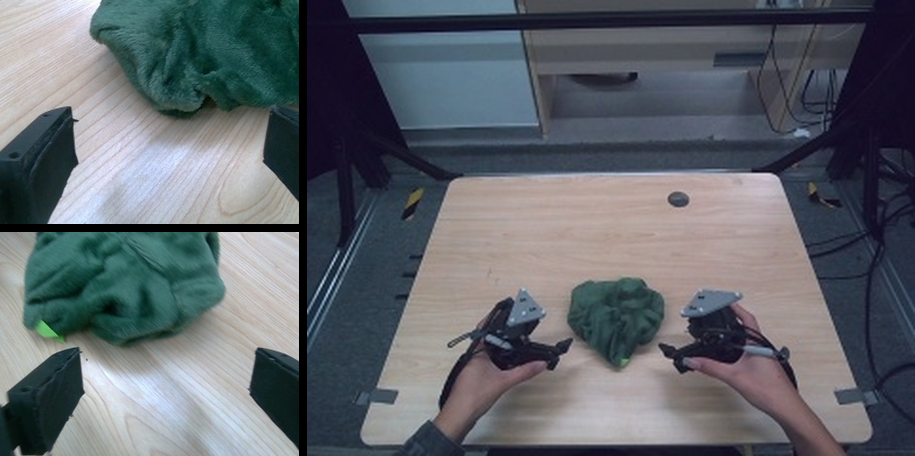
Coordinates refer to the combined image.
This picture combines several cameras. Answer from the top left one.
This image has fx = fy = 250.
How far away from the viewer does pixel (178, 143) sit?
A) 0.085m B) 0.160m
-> B)
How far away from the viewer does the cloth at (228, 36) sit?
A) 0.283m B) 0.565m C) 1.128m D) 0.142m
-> D)
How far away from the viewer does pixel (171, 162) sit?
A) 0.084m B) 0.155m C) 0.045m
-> B)
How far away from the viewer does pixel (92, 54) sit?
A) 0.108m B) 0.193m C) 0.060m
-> B)
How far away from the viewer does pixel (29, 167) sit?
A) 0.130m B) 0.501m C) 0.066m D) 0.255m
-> C)
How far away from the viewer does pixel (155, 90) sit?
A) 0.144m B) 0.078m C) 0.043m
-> A)
